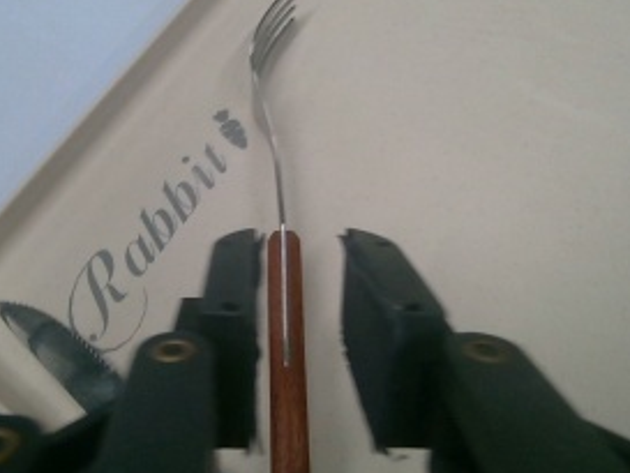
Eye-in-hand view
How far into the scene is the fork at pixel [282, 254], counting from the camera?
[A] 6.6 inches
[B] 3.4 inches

[A]

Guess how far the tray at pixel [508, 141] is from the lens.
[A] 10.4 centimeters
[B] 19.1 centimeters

[B]

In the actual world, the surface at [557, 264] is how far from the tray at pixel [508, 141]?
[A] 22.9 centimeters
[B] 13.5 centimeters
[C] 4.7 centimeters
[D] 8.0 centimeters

[C]

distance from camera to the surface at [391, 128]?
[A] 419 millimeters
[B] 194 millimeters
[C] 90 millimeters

[B]

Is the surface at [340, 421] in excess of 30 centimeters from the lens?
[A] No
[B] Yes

[A]

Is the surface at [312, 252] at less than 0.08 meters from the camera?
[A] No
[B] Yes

[A]

